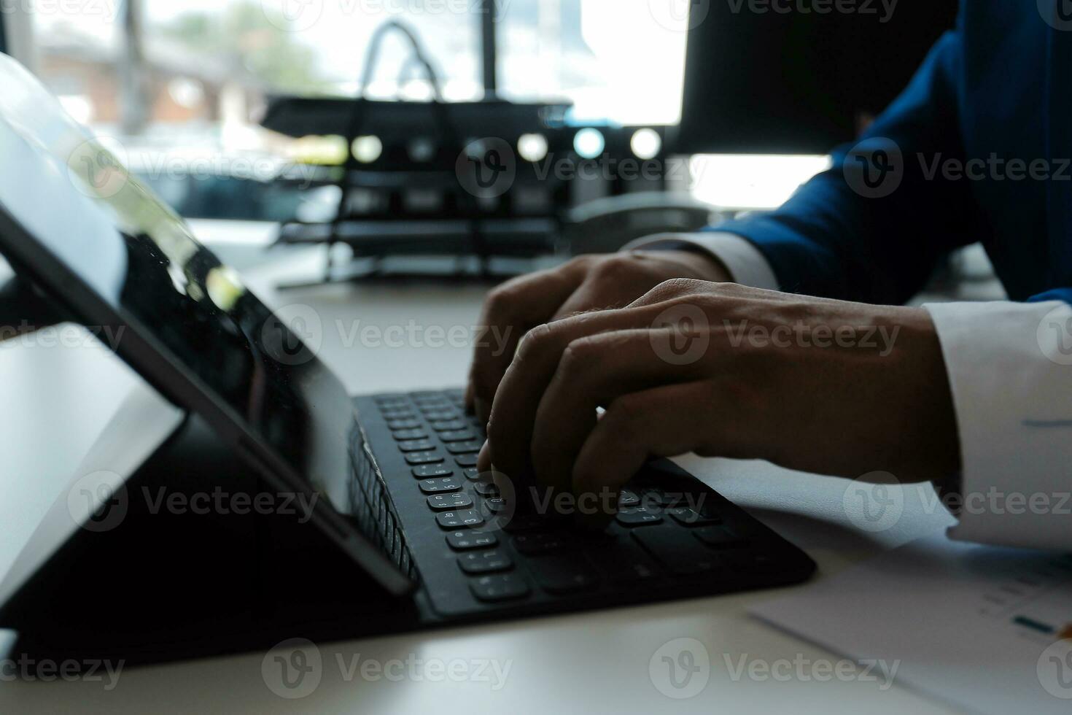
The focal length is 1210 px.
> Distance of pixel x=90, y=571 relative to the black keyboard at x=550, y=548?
Close to 15.2 centimeters.
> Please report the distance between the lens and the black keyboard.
41.7 centimeters, roughly.
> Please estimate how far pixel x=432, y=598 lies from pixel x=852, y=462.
Roughly 15.7 centimeters.
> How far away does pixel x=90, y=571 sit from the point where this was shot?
The depth is 39.5 centimeters.
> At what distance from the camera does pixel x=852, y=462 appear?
Pixel x=852, y=462 sits about 43.4 centimeters away.
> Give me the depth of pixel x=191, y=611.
Pixel x=191, y=611 sits about 38.2 centimeters away.
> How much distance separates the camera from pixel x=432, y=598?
Pixel x=432, y=598 sits about 39.2 centimeters away.
